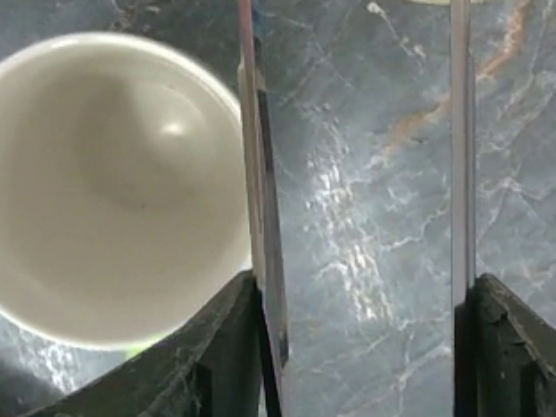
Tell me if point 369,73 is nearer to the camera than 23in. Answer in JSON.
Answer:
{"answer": true}
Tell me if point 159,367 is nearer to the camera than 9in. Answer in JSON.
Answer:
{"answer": true}
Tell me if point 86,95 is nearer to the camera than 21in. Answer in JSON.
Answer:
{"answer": true}
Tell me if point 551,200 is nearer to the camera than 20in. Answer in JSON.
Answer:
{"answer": true}
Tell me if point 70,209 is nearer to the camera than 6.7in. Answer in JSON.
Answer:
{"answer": false}
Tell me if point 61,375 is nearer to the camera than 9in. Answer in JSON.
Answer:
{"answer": false}
